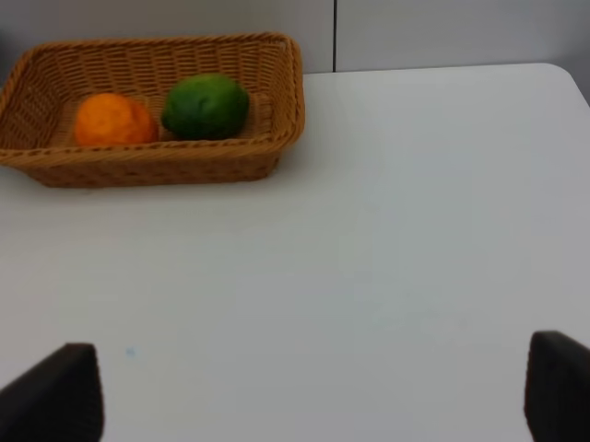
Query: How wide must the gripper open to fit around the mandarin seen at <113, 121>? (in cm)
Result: approximately 6.9cm
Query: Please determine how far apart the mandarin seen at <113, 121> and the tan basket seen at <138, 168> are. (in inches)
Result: approximately 1.9in
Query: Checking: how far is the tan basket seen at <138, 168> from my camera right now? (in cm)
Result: approximately 52.0cm
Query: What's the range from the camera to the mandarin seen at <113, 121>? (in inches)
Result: approximately 19.9in
